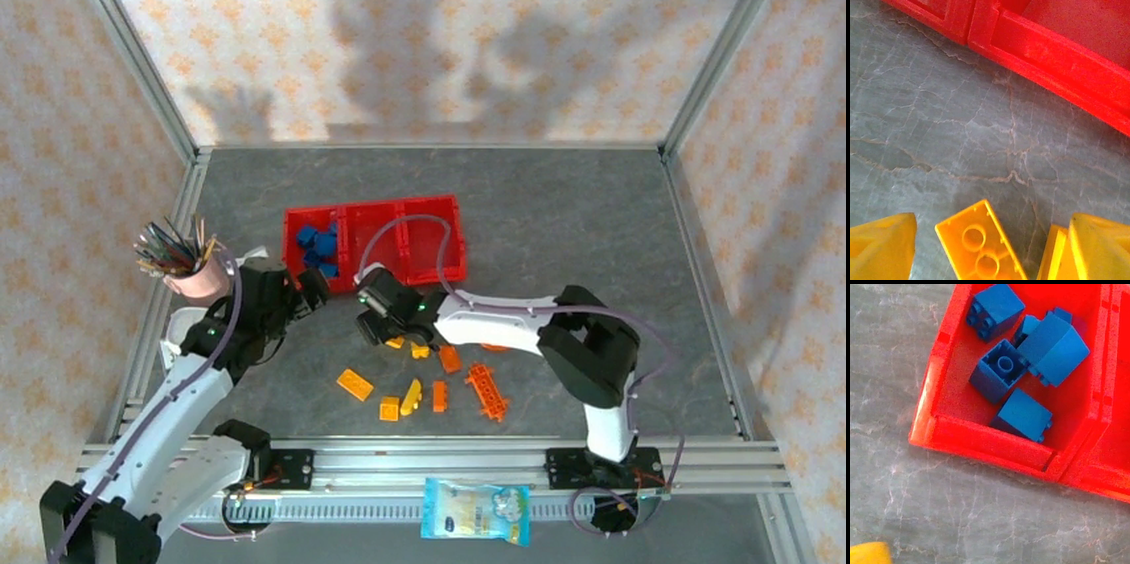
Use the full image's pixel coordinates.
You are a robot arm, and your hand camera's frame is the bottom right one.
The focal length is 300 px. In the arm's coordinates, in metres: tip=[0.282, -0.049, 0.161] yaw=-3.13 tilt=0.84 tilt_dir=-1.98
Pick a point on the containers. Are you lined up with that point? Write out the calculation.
Containers: pixel (1005, 449)
Where the gripper would land if lowered vertically: (939, 544)
Gap right in the picture ≈ 0.038 m
Gap up in the picture ≈ 0.069 m
Picture right, in the arm's axes = (cos(yaw), sin(yaw)) = (cos(-3.13), sin(-3.13)) = (-1.000, -0.012)
Picture up, in the arm's axes = (-sin(yaw), cos(yaw)) = (0.012, -1.000)
Move = gap right × picture right + gap up × picture up = 0.038 × (-1.000, -0.012) + 0.069 × (0.012, -1.000) = (-0.037, -0.069) m
Target = tip + move = (0.282, -0.049) + (-0.037, -0.069) = (0.245, -0.118) m
Length of the move = √((-0.037)² + (-0.069)²) = 0.078 m
Lined up (within 0.02 m)? 0.078 ≥ 0.02, so no
